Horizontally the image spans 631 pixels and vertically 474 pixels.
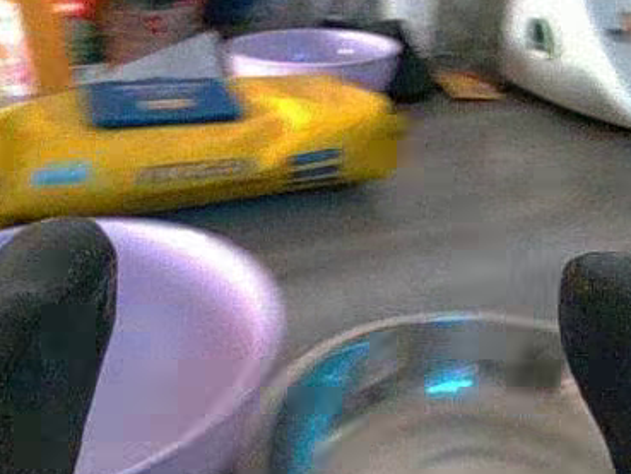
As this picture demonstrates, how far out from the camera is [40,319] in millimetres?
72

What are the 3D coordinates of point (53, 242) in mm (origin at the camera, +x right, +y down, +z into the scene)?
(-34, 1, 89)

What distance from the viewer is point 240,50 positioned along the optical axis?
0.57 m

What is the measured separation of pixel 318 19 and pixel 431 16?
10.9 cm

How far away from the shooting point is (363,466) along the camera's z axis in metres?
0.22

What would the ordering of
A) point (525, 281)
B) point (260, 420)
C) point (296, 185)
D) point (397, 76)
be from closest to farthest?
1. point (260, 420)
2. point (525, 281)
3. point (296, 185)
4. point (397, 76)

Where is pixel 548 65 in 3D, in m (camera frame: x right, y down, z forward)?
(0.189, -0.139, 0.566)

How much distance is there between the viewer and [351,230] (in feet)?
1.30

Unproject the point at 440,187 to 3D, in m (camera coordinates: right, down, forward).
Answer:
(0.081, -0.033, 0.455)

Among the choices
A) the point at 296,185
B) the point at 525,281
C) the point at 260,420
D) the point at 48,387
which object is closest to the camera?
the point at 48,387

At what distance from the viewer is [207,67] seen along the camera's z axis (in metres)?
0.55

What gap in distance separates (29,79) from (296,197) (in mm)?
217

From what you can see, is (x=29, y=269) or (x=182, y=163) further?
(x=182, y=163)

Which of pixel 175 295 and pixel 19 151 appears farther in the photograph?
pixel 19 151

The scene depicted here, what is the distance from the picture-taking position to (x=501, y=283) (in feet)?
1.13

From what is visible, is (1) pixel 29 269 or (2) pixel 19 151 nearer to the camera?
(1) pixel 29 269

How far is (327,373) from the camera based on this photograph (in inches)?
9.34

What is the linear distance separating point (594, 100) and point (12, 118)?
0.41 metres

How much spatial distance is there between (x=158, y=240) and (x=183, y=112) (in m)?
0.17

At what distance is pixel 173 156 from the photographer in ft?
1.23

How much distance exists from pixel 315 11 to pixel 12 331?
0.63 meters

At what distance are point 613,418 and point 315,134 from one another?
324 millimetres

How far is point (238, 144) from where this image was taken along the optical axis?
389mm
